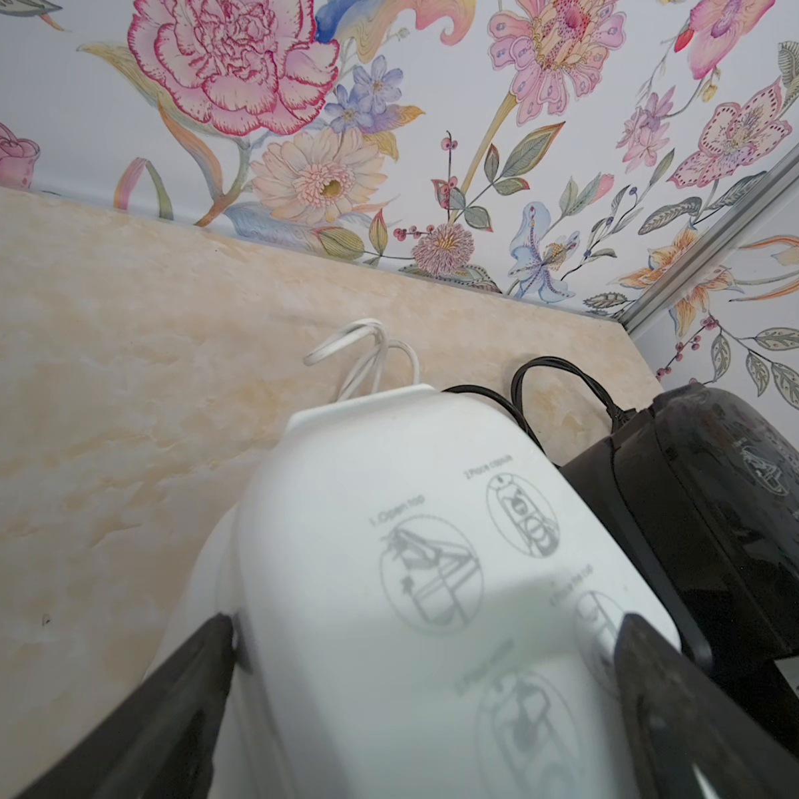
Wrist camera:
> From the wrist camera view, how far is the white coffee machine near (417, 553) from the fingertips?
About 2 centimeters.
